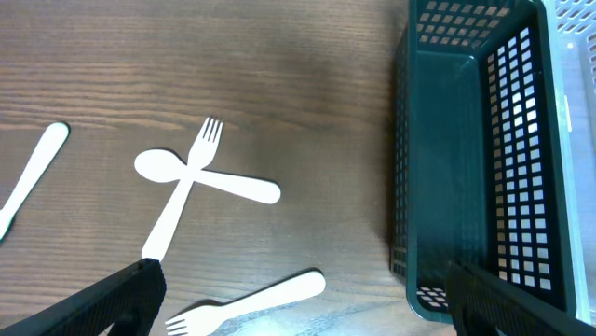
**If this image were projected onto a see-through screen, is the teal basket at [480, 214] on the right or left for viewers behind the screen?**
Left

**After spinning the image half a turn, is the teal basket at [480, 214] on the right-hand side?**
No

